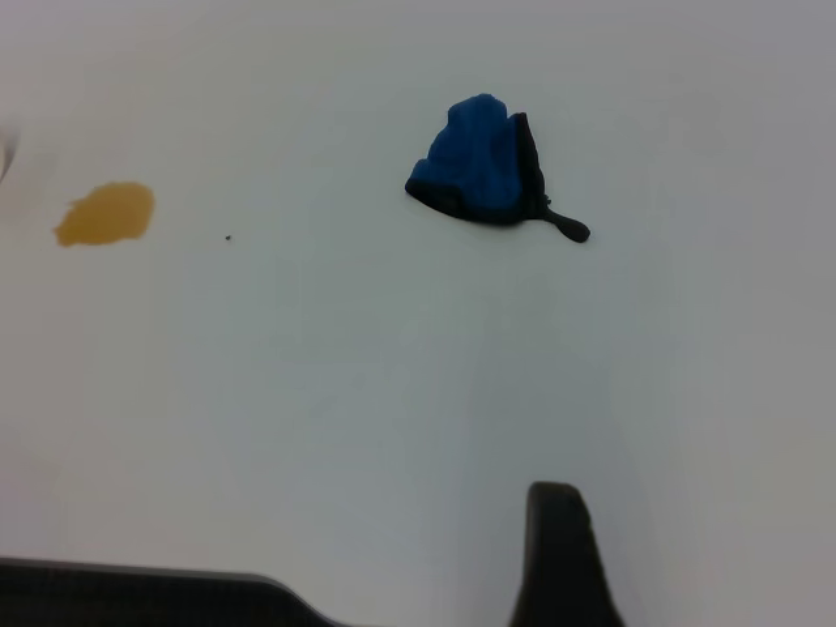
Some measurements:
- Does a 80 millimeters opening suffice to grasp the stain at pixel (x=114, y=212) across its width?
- yes
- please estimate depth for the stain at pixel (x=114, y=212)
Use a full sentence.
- The estimated depth of the stain at pixel (x=114, y=212) from the camera is 613 millimeters.
